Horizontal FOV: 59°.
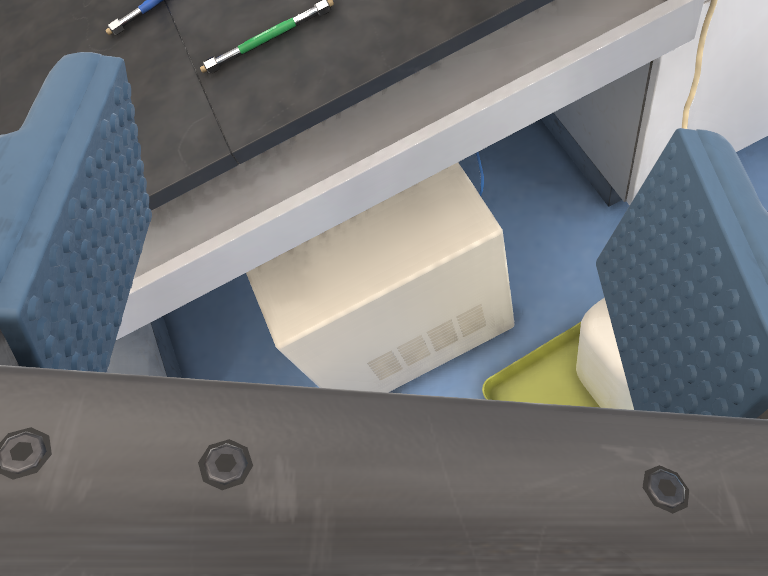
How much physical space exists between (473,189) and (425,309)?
0.759ft

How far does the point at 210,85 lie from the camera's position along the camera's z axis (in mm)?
861

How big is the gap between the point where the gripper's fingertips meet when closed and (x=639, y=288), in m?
0.051

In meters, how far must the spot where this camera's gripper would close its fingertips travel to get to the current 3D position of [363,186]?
0.762

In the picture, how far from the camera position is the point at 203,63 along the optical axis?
2.813ft

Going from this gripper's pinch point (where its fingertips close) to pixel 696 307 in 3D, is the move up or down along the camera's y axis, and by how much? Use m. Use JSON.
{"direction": "down", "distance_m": 0.025}

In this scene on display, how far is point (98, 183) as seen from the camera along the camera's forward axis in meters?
0.099

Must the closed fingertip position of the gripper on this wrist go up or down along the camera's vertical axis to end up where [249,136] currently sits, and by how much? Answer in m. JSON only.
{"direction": "up", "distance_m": 0.160}

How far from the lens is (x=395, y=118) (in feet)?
3.056

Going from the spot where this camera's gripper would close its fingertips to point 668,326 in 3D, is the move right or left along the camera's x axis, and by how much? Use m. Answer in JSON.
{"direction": "right", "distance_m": 0.047}

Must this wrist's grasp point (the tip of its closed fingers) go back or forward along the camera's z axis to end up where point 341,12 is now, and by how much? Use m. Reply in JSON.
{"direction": "forward", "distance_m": 0.734}

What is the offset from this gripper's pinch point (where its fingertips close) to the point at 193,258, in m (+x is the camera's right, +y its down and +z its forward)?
(-0.245, -0.016, 0.730)

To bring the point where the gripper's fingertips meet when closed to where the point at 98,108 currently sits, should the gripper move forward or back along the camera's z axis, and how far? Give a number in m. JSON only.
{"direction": "back", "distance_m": 0.029}

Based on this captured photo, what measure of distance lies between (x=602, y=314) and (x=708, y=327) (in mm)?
1109

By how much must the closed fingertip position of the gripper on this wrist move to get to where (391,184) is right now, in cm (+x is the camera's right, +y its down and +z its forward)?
(0.8, -11.7, 77.5)

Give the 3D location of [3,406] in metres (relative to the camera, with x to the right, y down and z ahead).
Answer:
(-0.035, 0.011, 0.062)

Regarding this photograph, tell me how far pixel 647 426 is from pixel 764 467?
0.041ft

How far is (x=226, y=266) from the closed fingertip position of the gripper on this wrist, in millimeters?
797

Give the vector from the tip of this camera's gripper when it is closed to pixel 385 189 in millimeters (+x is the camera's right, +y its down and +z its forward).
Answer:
(0, -111, 778)

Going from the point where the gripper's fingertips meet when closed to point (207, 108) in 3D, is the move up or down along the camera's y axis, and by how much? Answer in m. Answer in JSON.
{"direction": "up", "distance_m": 0.203}
